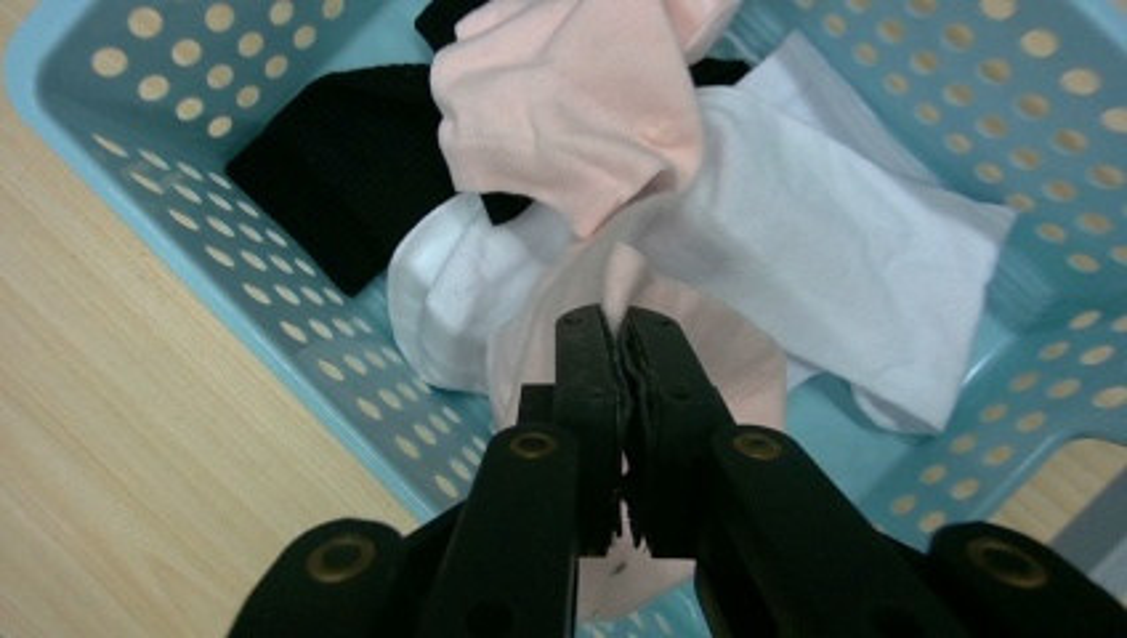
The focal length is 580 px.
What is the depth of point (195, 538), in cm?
23.1
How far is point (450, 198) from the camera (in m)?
0.219
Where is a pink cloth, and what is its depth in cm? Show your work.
Pixel: (562, 83)
Edges: (445, 119), (697, 119)
Span in pixels = 697 - 445 = 252 px
Physical span ≈ 8.1 cm
Depth = focal length * physical span / span in pixels = 580 * 8.1 / 252 = 18.6 cm
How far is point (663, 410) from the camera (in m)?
0.078
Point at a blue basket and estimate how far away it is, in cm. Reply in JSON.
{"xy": [150, 81], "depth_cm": 17.5}
